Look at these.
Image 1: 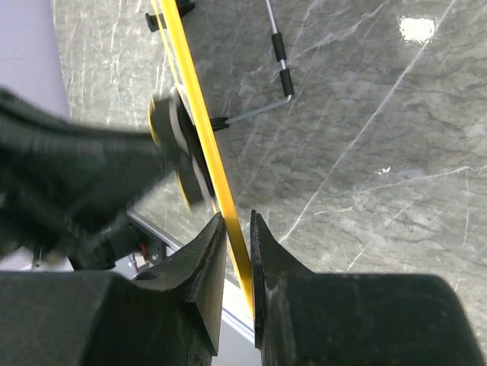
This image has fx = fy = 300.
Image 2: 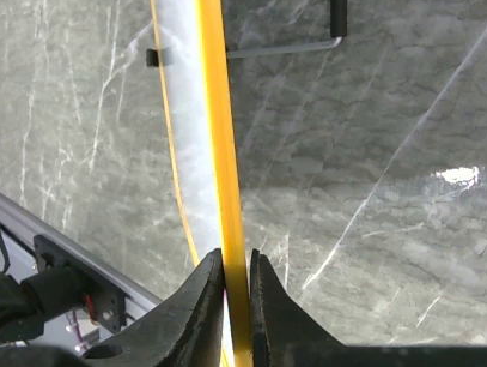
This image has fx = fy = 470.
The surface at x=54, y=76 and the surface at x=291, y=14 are thirteen inches apart.
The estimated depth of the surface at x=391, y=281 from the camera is thirteen inches.
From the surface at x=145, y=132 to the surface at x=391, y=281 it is ten inches.
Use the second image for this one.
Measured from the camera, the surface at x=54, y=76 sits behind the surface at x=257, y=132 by seven inches.
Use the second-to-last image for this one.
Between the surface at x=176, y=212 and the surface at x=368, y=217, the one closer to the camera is the surface at x=368, y=217.
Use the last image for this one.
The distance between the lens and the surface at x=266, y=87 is fourteen inches.
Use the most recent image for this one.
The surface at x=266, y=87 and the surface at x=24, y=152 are seventeen inches apart.
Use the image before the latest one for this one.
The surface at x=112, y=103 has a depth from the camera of twenty-two inches.
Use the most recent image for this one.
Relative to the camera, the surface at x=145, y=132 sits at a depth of eighteen inches.
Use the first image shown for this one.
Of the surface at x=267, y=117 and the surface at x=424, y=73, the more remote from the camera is the surface at x=267, y=117.
